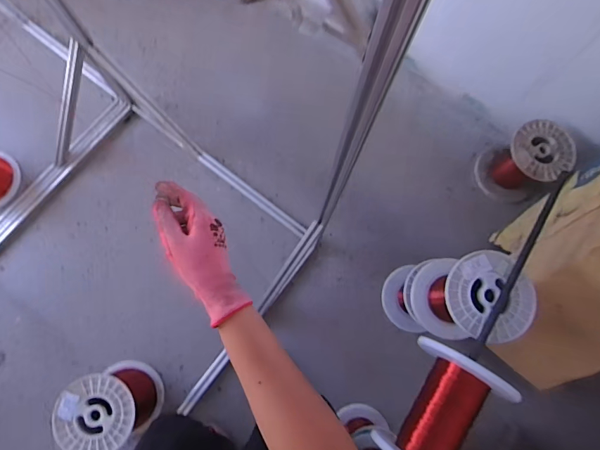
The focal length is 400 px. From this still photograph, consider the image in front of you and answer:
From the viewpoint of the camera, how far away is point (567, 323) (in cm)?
102.9

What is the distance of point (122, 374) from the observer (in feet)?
3.957

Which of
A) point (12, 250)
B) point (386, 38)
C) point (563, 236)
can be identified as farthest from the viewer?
point (12, 250)

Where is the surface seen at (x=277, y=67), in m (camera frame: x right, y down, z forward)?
(-0.079, -0.547, 1.388)

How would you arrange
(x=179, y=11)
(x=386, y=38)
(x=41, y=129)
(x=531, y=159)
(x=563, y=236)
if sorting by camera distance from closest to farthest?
(x=386, y=38)
(x=563, y=236)
(x=531, y=159)
(x=41, y=129)
(x=179, y=11)

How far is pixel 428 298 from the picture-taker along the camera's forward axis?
3.442ft

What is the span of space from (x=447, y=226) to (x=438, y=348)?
1.905ft

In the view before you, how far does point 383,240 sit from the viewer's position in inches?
51.32

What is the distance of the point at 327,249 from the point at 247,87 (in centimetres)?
62.8

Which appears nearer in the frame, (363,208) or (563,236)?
(563,236)

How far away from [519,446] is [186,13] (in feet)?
6.051

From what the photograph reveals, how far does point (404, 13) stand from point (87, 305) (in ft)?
4.206

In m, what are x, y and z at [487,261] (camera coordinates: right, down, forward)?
(0.411, 0.080, 0.878)

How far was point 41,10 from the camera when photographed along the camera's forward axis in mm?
1427

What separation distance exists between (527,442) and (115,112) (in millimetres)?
1636

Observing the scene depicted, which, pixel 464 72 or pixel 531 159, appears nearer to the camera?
pixel 531 159

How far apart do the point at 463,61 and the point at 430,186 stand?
446 millimetres

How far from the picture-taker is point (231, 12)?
4.983ft

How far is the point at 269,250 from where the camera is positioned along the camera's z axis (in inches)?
52.18

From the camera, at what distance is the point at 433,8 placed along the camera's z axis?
1329mm

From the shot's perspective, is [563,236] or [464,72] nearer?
[563,236]

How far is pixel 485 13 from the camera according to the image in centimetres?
123.9

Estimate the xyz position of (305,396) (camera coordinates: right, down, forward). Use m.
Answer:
(0.006, 0.174, 0.406)
